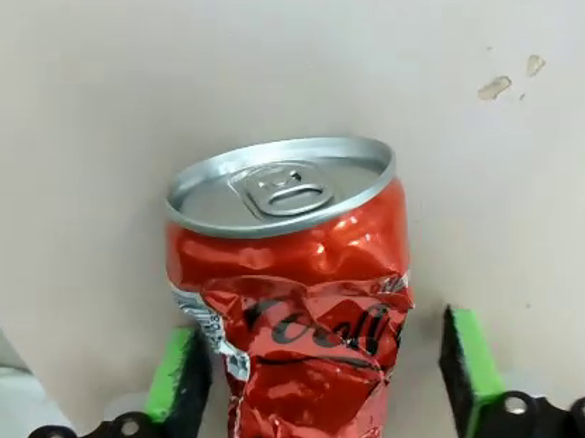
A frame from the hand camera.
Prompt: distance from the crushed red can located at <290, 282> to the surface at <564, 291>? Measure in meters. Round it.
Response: roughly 0.11 metres

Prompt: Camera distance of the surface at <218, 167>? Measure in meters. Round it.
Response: roughly 0.11 metres

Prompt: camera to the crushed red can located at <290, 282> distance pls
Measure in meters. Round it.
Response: roughly 0.09 metres

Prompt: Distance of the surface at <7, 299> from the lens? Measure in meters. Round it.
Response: roughly 0.14 metres

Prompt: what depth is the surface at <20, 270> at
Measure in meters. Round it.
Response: roughly 0.14 metres

